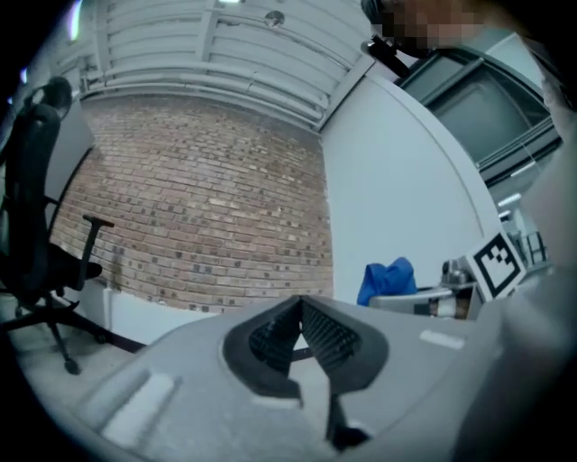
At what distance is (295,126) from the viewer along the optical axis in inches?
60.25

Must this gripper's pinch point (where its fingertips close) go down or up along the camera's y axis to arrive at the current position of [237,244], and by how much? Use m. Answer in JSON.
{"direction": "down", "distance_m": 0.049}

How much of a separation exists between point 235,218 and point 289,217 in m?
0.410

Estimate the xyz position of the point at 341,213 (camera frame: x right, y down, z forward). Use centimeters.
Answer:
(43.9, -13.7, 114.4)

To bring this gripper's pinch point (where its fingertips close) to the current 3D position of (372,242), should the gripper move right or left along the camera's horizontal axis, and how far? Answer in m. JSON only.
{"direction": "right", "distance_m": 0.540}

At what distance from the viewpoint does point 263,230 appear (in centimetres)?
94.2

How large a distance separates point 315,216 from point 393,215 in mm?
621

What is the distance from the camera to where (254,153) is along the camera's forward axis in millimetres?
1110

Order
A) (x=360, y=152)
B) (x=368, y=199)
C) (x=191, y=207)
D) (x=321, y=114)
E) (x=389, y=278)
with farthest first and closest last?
(x=321, y=114) > (x=360, y=152) > (x=368, y=199) > (x=191, y=207) > (x=389, y=278)

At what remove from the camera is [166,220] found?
0.672 metres

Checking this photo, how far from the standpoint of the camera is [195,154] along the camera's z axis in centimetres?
86.5

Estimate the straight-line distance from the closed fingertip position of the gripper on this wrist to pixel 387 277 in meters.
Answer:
0.113

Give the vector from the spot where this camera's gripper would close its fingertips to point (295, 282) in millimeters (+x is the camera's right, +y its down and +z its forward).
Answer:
(22, 327, 810)

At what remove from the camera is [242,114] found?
121.3 centimetres

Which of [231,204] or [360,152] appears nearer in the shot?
[231,204]

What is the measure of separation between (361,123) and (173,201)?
5.605ft

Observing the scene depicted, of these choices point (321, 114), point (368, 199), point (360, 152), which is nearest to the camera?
point (368, 199)

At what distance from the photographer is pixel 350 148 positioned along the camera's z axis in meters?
1.153

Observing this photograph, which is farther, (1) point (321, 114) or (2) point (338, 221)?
(1) point (321, 114)

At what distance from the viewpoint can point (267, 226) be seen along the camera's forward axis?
964mm

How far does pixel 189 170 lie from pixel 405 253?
4.953ft

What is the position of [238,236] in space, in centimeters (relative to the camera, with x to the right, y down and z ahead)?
(-34.3, 5.1, 85.2)

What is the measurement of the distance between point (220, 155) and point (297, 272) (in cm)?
110.8

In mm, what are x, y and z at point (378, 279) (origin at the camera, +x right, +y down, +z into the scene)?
(105, 61, 143)

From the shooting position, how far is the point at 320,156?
4.989 ft

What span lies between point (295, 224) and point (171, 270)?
89.5 cm

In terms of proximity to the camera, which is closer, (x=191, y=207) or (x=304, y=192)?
(x=191, y=207)
